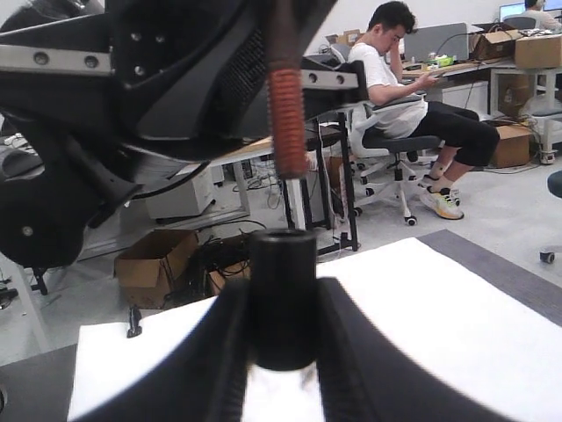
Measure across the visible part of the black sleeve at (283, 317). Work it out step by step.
True size: about 3.5 cm
Edges: (283, 229), (283, 371)
Size in pixels = 371 - 229 = 142 px
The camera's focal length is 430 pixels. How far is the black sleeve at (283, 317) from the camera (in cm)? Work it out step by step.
Distance = focal length * true size / size in pixels = 430 * 3.5 / 142 = 10.6 cm
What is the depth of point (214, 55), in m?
0.128
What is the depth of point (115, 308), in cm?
223.8
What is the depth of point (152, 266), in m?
2.110
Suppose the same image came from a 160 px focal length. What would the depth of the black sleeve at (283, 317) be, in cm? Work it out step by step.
Distance = focal length * true size / size in pixels = 160 * 3.5 / 142 = 3.9 cm
